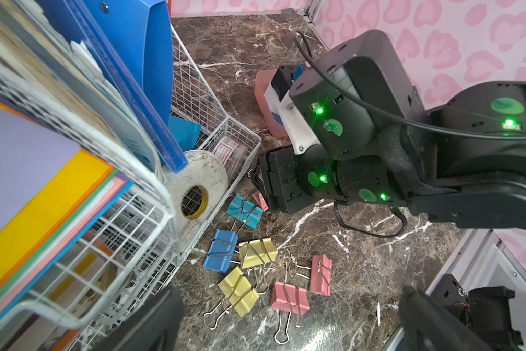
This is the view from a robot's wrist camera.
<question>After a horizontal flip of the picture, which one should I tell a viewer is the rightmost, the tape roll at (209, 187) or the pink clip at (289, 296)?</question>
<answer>the tape roll</answer>
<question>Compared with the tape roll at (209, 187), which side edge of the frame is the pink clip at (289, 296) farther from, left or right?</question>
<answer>left</answer>
